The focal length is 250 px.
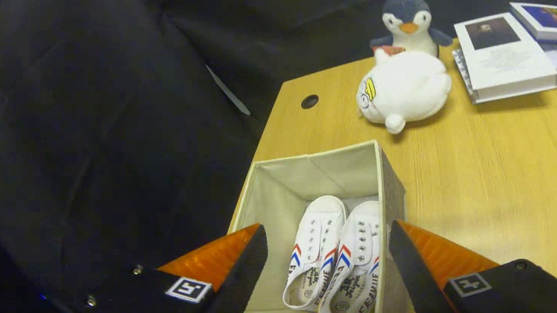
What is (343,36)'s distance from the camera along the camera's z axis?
67.7 cm

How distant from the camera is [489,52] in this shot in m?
0.306

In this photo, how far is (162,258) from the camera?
2.527 ft

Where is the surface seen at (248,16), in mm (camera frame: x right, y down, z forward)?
(-122, -524, 705)

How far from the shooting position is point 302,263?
352 millimetres

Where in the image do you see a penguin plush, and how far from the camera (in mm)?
(408, 26), 369 mm

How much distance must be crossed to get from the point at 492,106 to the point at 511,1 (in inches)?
17.47

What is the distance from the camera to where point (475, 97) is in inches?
12.89

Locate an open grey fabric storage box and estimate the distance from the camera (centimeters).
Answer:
[297,183], 39.4 centimeters

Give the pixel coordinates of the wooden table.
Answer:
[541, 183]

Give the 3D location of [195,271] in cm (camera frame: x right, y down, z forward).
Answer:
(-4.3, 6.4, 10.5)

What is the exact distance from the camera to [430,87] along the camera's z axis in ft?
1.175

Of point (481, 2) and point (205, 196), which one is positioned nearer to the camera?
point (481, 2)

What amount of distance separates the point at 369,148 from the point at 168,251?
2.779 ft

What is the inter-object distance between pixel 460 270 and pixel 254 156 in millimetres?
644

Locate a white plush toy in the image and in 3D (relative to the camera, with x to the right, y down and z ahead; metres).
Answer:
[406,90], at (0.219, -0.129, 0.377)

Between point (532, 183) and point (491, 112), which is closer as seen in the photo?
point (532, 183)

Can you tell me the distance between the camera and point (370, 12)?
0.569 meters

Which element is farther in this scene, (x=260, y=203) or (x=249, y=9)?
(x=249, y=9)

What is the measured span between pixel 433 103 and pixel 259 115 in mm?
897

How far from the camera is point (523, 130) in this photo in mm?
267
